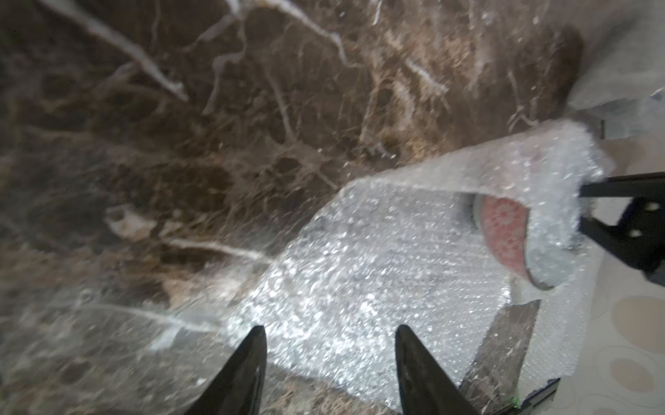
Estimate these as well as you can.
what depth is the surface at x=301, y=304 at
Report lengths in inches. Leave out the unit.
5.9
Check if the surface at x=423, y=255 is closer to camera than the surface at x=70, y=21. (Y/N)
N.
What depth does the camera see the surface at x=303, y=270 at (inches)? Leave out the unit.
5.7
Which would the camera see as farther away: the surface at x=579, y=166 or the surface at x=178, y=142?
surface at x=579, y=166
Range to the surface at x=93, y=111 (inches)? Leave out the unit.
3.4
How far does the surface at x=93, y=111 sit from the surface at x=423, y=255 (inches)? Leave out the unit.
8.6
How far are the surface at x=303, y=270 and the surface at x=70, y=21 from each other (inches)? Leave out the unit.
5.4
